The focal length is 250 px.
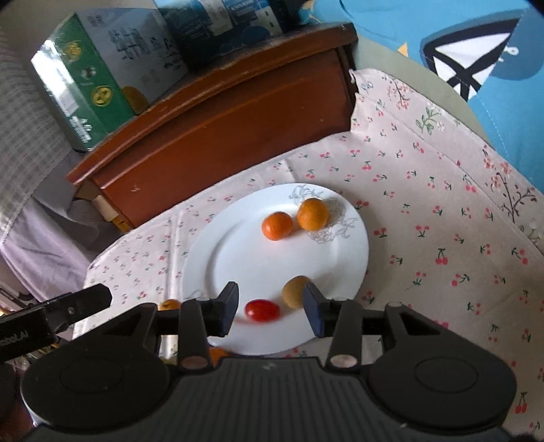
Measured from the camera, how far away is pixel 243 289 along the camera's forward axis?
0.249 m

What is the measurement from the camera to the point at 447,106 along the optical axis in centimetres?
15.8

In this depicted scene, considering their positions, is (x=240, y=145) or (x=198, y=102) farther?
(x=240, y=145)

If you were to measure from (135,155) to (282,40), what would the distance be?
0.881 ft

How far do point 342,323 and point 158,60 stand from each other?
0.505 m

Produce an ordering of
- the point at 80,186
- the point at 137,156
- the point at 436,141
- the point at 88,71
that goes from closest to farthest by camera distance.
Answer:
the point at 436,141 → the point at 88,71 → the point at 137,156 → the point at 80,186

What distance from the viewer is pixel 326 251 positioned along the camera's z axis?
0.241m

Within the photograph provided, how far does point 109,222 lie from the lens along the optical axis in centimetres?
56.9

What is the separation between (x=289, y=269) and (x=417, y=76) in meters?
0.232

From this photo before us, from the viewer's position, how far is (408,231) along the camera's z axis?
221 millimetres

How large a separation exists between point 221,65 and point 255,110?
0.081 m

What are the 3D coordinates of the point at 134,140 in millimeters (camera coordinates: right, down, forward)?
(-190, -125, 305)

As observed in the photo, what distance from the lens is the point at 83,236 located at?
0.512 m

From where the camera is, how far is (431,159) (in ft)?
0.710

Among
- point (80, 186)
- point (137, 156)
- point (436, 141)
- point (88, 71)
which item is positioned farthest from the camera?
point (80, 186)

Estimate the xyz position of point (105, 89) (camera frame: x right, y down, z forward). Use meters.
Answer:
(-0.219, -0.186, 0.247)

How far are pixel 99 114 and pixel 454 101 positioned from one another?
1.355 feet

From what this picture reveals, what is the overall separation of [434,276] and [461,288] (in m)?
0.028

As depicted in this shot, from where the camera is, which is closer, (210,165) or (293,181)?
(293,181)

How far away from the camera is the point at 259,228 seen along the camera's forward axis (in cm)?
29.7

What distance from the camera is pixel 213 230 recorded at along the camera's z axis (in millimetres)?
316

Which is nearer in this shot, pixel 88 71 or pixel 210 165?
pixel 88 71

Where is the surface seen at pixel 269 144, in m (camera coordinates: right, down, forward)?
(0.001, -0.127, 0.368)
